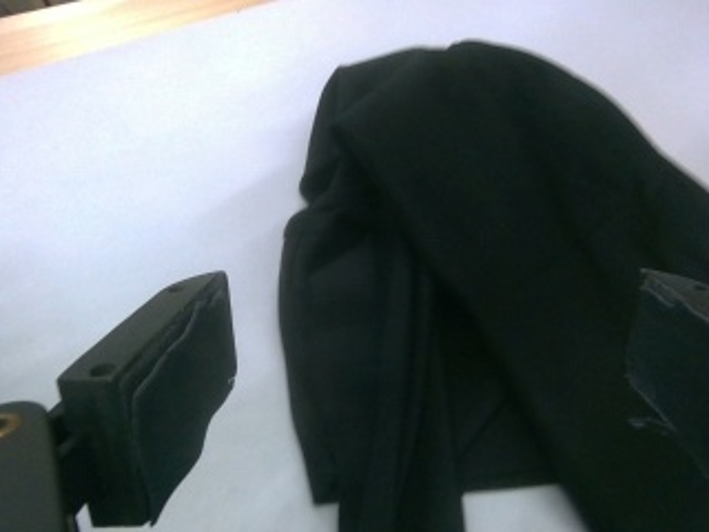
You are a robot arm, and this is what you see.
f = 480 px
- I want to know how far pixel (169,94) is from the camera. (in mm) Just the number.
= 273
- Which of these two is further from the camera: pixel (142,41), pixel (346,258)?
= pixel (142,41)
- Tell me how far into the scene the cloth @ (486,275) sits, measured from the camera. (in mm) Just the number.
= 174
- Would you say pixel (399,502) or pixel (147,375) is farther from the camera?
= pixel (399,502)
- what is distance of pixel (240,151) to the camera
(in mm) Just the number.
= 250
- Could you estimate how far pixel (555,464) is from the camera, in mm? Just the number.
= 163
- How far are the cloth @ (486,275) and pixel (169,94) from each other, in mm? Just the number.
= 207
